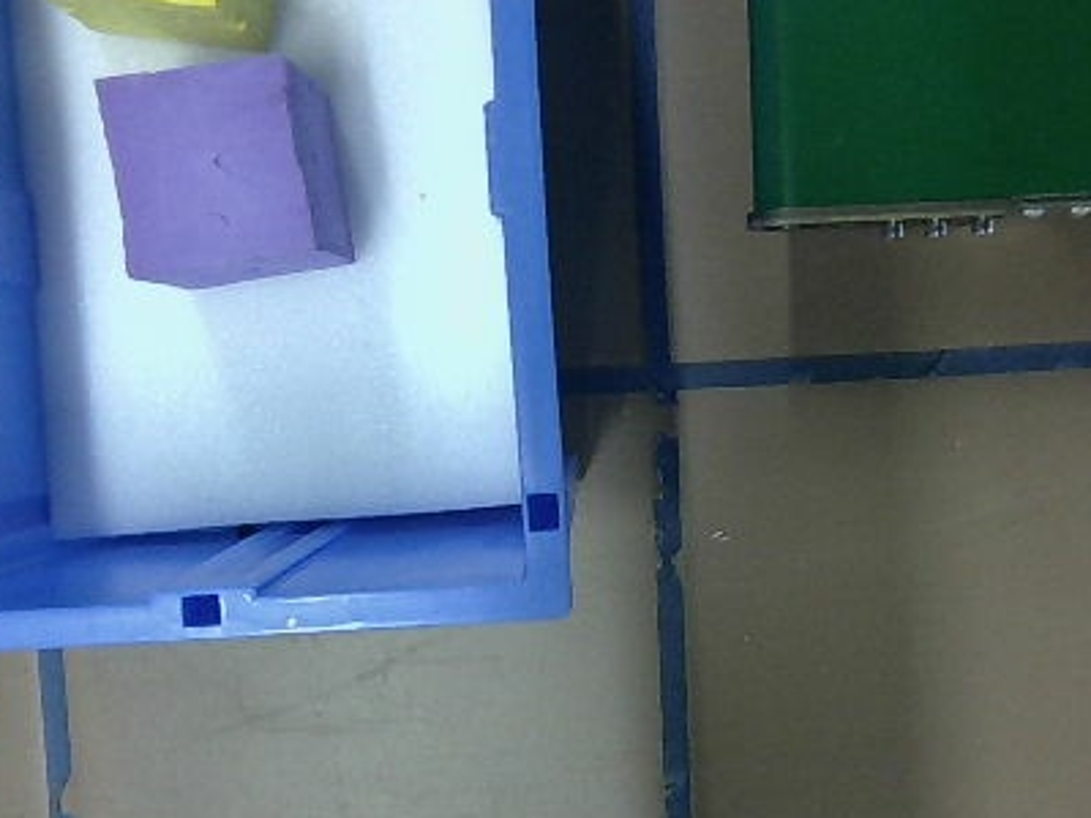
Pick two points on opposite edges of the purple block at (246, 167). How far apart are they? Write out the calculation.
True span ≈ 7.0 cm
Endpoints: (118, 189), (333, 153)
Apparent span = √((333 - 118)² + (189 - 153)²) = 218 px
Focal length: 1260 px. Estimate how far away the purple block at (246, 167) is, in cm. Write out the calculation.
Distance = focal length × true span / apparent span = 1260 × 7.0 / 218 = 40.5 cm
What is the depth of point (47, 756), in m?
0.495
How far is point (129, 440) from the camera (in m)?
0.445
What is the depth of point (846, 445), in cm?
47.4
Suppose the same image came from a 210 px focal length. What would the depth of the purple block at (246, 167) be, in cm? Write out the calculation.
Distance = focal length × true span / apparent span = 210 × 7.0 / 218 = 6.7 cm
